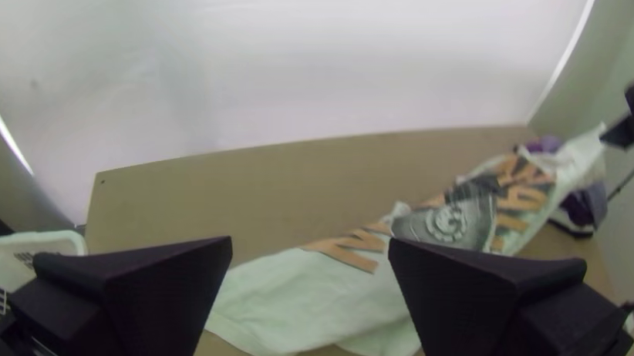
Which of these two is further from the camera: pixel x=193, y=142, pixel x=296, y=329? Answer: pixel x=193, y=142
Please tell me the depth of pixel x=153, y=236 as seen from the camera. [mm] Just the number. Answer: 344
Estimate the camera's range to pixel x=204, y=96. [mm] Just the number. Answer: 479
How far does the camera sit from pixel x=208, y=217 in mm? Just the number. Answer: 380
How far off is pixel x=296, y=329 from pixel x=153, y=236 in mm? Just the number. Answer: 250
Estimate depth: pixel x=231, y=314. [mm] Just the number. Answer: 276
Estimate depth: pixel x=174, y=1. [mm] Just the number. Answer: 314
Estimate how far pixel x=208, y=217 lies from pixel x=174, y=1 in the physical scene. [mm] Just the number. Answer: 358
